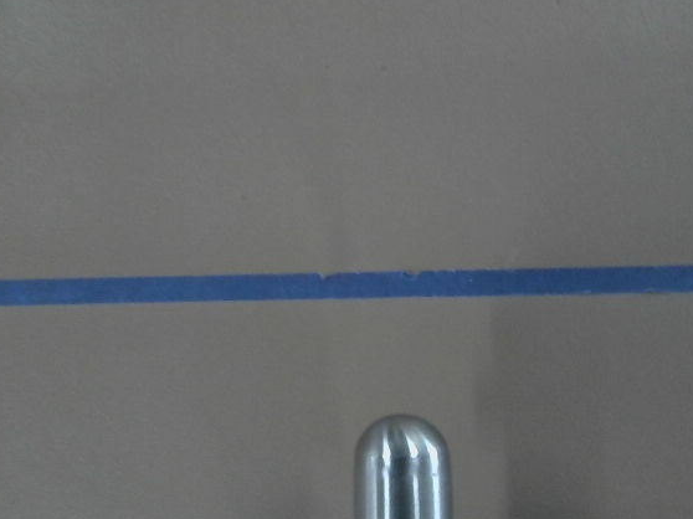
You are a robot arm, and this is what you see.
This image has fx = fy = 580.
| point (287, 150) observed depth | 21.9 cm |
| distance point (4, 201) to point (134, 224) | 5.2 cm |
| sensor-to-point (4, 201) distance | 22.7 cm |
| distance point (483, 375) to point (462, 241) | 5.0 cm |
| lens-to-point (528, 191) distance | 21.1 cm |
| point (594, 31) to point (287, 150) straight line | 12.1 cm |
